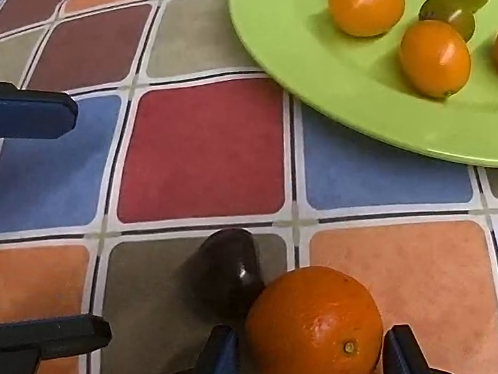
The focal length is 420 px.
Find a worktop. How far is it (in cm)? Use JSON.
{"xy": [203, 155], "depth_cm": 16.6}
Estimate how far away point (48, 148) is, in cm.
16.8
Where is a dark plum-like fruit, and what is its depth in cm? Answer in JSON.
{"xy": [229, 270], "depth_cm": 12.4}
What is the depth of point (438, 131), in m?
0.15
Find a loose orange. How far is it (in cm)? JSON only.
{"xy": [313, 335], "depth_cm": 10.5}
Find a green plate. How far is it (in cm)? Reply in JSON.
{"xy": [305, 72], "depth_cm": 16.4}
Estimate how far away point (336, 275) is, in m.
0.12
